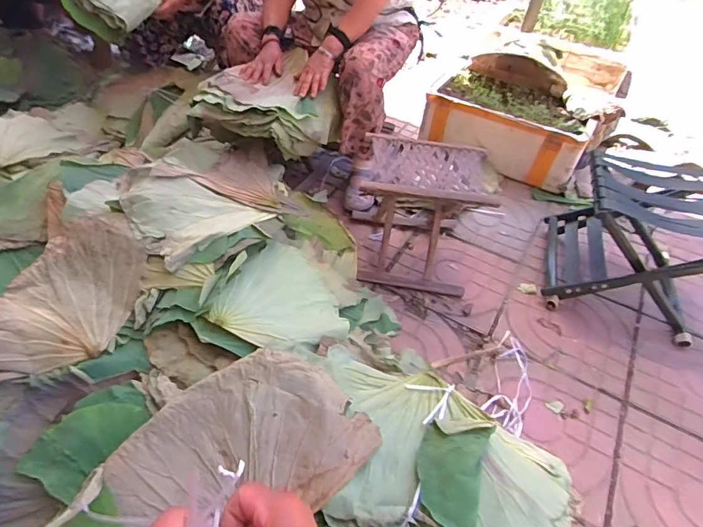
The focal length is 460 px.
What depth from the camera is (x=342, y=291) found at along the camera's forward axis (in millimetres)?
1118

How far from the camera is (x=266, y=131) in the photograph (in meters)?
1.17

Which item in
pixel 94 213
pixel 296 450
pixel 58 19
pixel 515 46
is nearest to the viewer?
pixel 296 450

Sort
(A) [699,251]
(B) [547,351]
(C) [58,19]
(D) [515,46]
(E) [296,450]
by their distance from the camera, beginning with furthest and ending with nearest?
1. (C) [58,19]
2. (D) [515,46]
3. (A) [699,251]
4. (B) [547,351]
5. (E) [296,450]

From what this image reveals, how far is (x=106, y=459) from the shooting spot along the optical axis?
0.76 meters

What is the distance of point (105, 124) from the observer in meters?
1.57

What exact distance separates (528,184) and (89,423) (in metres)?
1.43

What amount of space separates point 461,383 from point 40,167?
1.19m

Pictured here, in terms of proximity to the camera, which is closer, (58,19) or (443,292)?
(443,292)

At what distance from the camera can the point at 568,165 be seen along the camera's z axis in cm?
150.5

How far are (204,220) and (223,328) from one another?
27.0 cm

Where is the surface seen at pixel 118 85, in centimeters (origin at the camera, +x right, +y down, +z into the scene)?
(-88.8, -67.7, 167.0)

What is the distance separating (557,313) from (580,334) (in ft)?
0.23

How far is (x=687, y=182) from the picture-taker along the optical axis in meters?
1.27

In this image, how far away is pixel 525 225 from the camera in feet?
4.83

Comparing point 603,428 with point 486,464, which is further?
point 603,428

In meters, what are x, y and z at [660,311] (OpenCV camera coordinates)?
(0.764, 0.116, 1.209)

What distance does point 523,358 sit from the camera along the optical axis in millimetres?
1108

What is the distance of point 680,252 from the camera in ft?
4.71

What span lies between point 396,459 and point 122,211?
0.76 meters

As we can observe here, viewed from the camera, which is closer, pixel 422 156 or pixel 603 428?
pixel 603 428

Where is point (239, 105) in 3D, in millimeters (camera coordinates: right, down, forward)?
(-296, -417, 1181)

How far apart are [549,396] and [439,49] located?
191.8 cm
